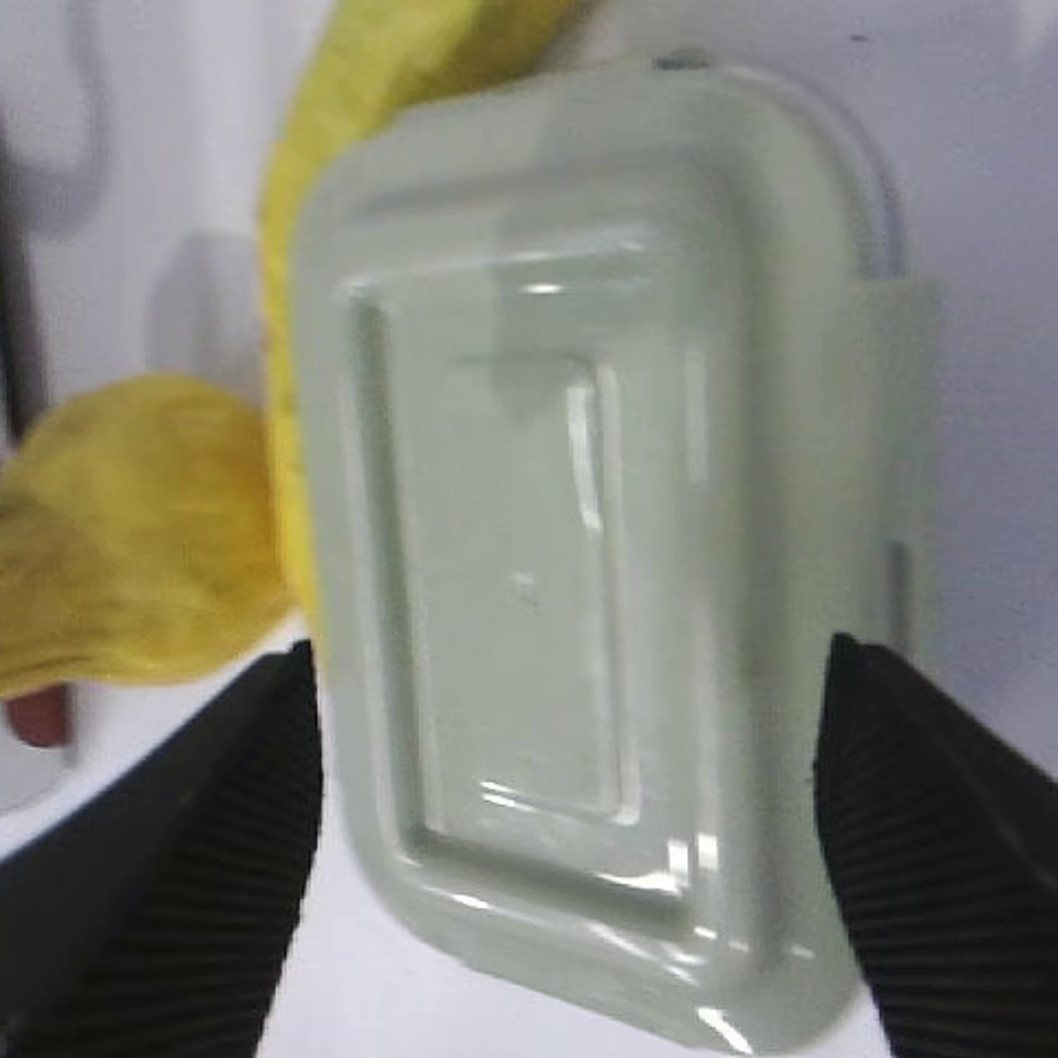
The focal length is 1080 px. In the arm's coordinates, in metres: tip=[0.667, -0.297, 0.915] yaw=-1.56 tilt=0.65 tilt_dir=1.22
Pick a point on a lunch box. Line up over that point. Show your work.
Lunch box: at (602, 574)
Where the gripper would land: (720, 619)
Offset right in the image ≈ -0.020 m
Offset up in the image ≈ 0.004 m
Image right, in the arm's axes = (cos(yaw), sin(yaw)) = (cos(-1.56), sin(-1.56)) = (0.011, -1.000)
Image up, in the arm's axes = (-sin(yaw), cos(yaw)) = (1.000, 0.011)
Move = offset right × image right + offset up × image up = -0.020 × (0.011, -1.000) + 0.004 × (1.000, 0.011) = (0.004, 0.020) m
New position = tip + move = (0.667, -0.297) + (0.004, 0.020) = (0.671, -0.277) m
Distance to move = √(0.004² + 0.020²) = 0.02040 m
Lined up to begin with (within 0.02 m)? 0.02040 ≥ 0.02, so no
